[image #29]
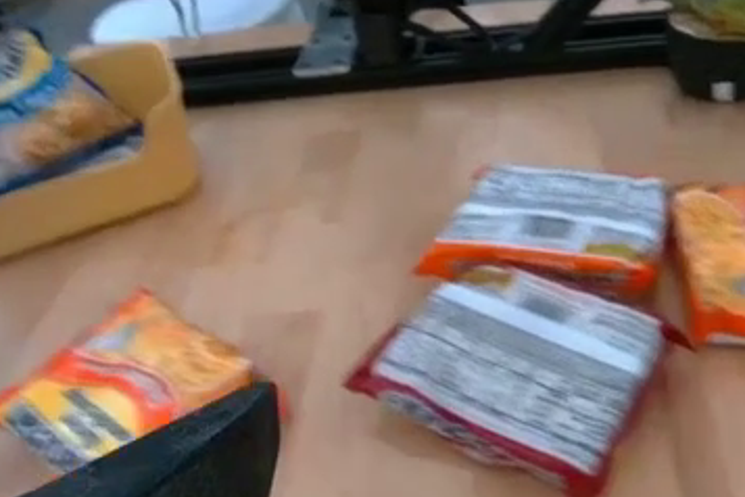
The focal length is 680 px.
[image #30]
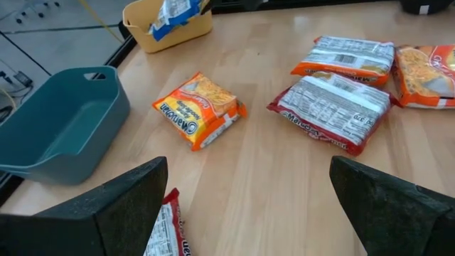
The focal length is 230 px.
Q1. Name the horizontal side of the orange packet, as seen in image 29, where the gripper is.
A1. Right.

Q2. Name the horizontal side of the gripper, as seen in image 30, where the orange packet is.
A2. Right.

